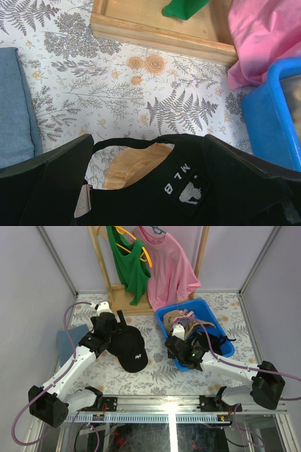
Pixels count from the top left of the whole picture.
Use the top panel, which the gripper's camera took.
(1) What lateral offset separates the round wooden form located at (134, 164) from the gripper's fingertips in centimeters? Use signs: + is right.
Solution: -2.6
